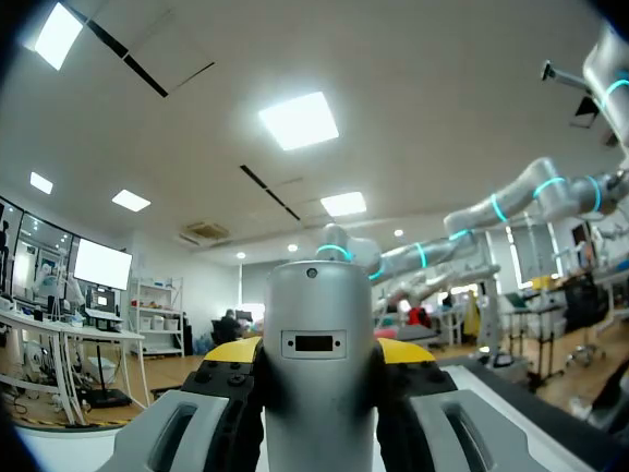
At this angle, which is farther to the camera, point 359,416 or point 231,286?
point 231,286

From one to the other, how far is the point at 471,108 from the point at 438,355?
352.9 centimetres

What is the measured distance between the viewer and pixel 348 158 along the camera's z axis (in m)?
2.577

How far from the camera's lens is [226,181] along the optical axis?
9.230 feet

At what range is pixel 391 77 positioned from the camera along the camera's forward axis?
1522mm

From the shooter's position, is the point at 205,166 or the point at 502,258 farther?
the point at 502,258

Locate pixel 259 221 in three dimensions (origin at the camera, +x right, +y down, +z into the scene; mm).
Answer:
(-974, -254, 4055)

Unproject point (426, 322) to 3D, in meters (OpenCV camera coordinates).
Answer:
(2.018, 1.555, 3.618)

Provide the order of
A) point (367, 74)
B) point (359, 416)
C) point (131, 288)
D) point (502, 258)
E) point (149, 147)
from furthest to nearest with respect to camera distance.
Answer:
point (502, 258) > point (131, 288) > point (149, 147) > point (367, 74) > point (359, 416)

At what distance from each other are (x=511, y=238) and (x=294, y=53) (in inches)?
229.39

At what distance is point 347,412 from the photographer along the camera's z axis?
0.223 feet

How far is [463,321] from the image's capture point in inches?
138.25

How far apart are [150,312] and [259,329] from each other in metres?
3.151

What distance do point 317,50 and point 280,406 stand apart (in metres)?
1.898

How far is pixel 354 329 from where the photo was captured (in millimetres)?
82

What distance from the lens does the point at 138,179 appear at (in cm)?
244.7

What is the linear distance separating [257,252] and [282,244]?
2.370 ft

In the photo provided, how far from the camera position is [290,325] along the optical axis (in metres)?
0.082

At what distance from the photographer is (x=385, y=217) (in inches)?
159.64

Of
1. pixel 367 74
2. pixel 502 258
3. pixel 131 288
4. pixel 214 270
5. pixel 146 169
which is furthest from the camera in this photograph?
pixel 214 270

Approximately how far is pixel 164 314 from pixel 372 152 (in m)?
4.897

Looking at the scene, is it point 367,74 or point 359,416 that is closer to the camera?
point 359,416

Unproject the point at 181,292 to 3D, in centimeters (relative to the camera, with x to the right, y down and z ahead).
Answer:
(-291.3, 121.5, 434.4)
